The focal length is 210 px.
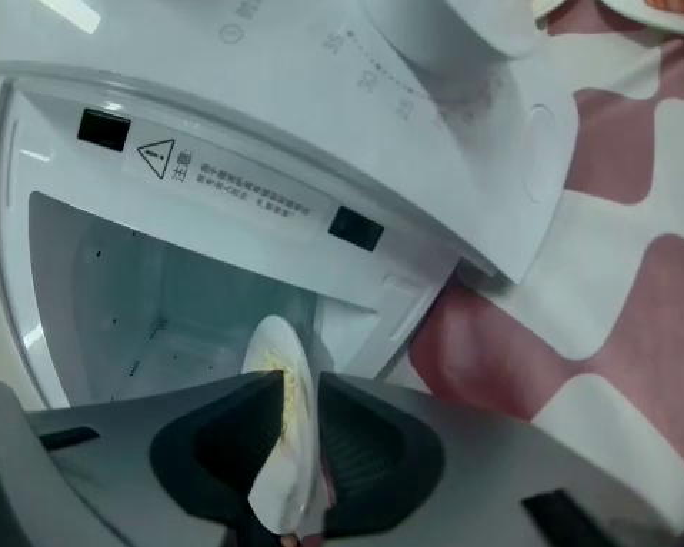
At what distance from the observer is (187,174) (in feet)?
0.180

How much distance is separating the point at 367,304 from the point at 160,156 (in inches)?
4.10

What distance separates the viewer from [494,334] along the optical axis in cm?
10.2

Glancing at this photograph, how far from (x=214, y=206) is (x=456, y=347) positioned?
139mm

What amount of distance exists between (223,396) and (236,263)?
5.0cm

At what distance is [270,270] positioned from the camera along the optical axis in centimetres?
8.0

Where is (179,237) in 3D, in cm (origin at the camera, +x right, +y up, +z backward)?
(-5.8, 1.3, -6.2)

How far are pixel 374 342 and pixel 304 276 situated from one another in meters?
0.060

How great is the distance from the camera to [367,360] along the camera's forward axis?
0.409 feet

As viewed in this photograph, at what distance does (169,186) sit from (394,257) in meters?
0.094

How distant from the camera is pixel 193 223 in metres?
0.062

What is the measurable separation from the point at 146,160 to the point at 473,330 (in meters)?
0.166

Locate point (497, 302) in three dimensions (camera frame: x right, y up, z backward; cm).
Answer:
(8.2, -1.5, -10.5)

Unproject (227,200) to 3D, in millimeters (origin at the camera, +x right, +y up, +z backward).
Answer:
(-38, 25, -63)

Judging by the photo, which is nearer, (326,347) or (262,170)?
(262,170)

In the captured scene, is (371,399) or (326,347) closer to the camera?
(371,399)

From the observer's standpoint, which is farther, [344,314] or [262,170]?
[344,314]

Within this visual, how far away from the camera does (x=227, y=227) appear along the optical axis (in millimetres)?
67

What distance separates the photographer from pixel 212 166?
5.7 centimetres

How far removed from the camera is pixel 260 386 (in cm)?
8.4

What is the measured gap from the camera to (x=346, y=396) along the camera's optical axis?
0.276 feet
